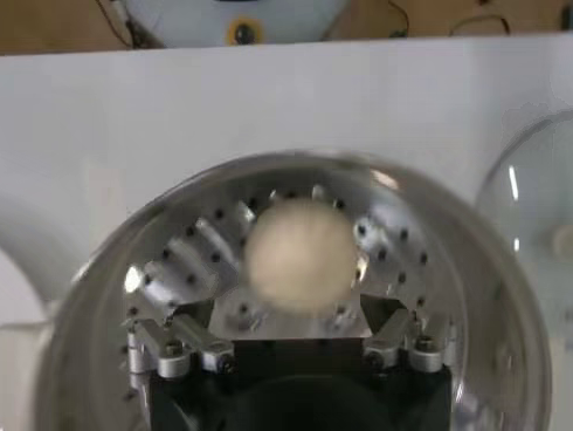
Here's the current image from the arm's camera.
| the bun at (301, 257) width (real) | 3 inches |
